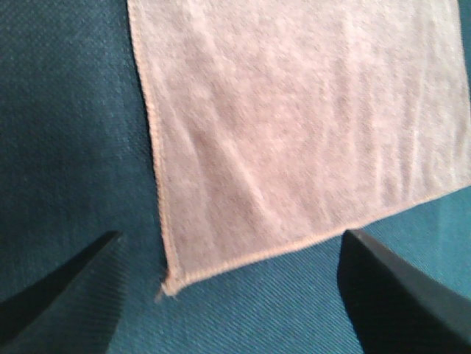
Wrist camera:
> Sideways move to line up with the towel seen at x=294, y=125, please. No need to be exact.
right by 4 cm
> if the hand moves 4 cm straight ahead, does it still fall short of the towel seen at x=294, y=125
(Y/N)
Y
